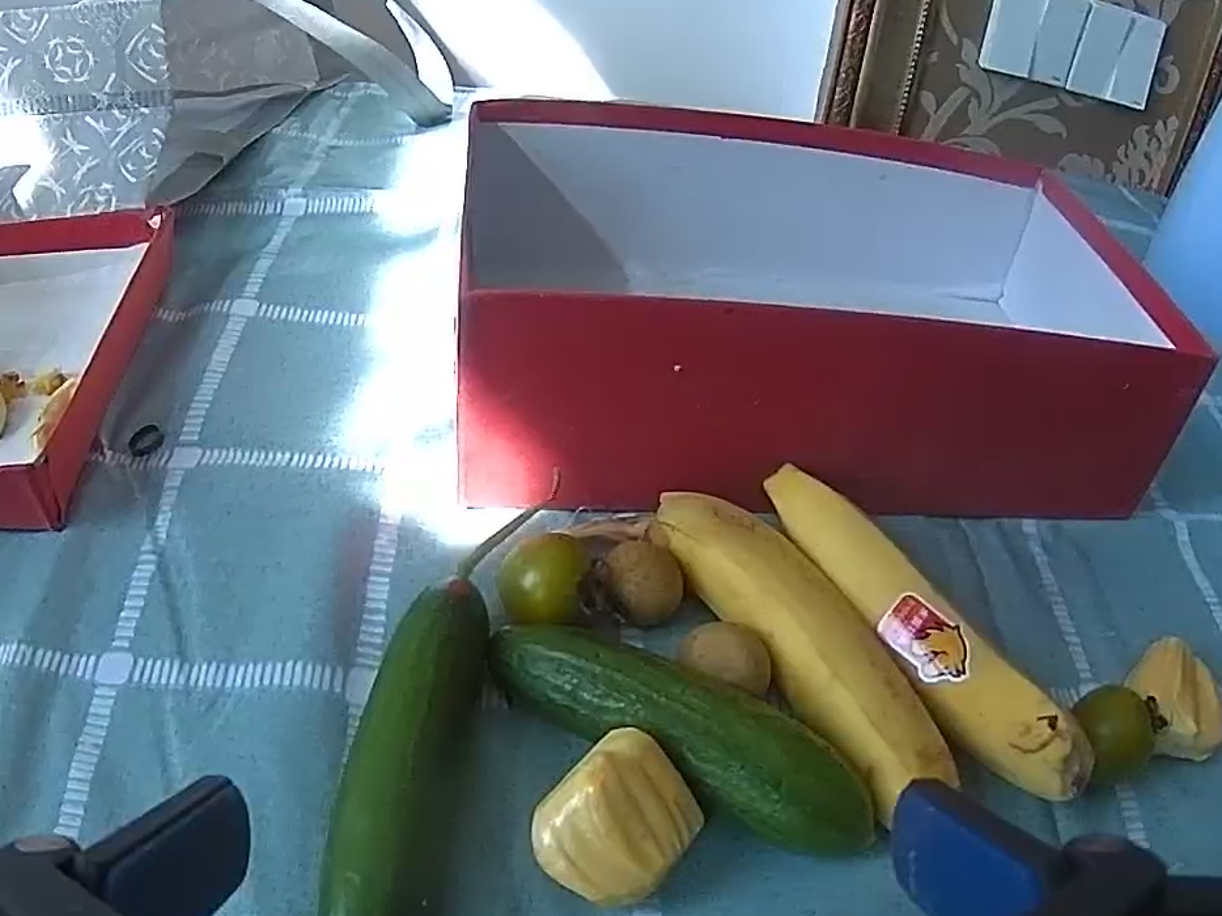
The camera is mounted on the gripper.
### Suppose the image is mirrored so that its top and bottom trade places. Is the long-stemmed cucumber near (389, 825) then on the left or right side?
Left

### Where would you grab the long-stemmed cucumber, its left or right side, to pull it in toward the middle of the image?
Right

